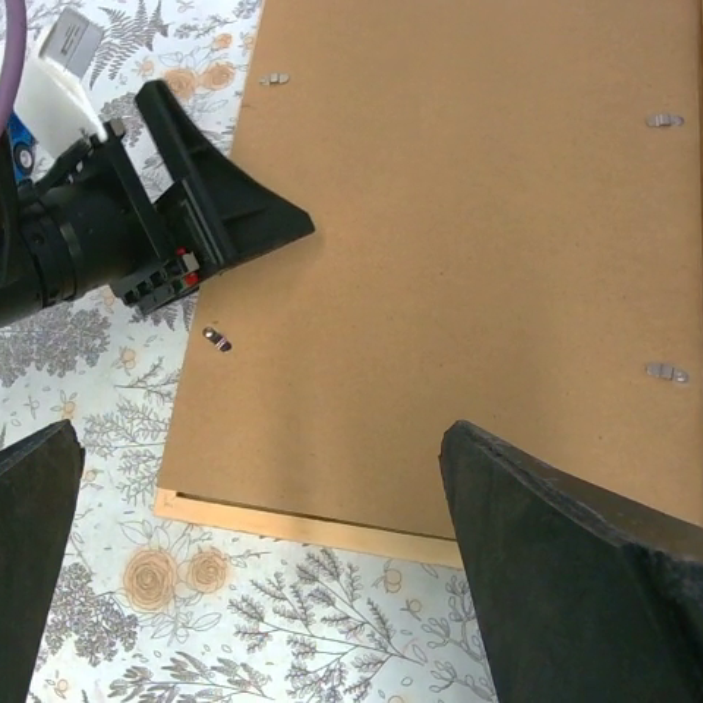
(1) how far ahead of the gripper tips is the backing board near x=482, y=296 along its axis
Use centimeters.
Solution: 21 centimeters
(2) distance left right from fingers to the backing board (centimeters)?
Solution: right 14 centimeters
